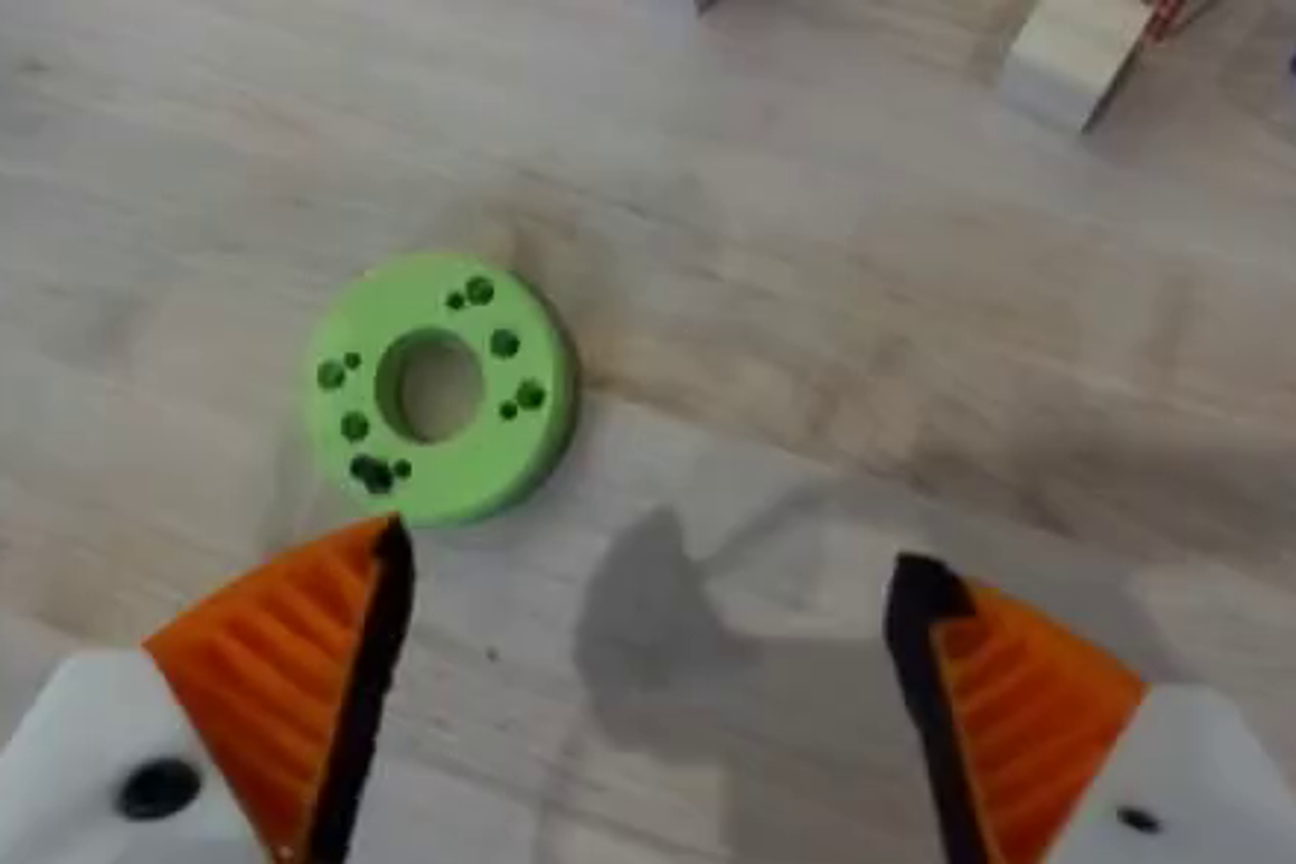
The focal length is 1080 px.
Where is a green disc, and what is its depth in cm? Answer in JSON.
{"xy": [430, 298], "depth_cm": 35.1}
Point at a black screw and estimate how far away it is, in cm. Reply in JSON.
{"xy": [163, 783], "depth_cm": 14.1}
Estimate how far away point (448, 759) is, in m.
0.364
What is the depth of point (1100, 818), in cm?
15.8
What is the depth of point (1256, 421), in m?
0.328
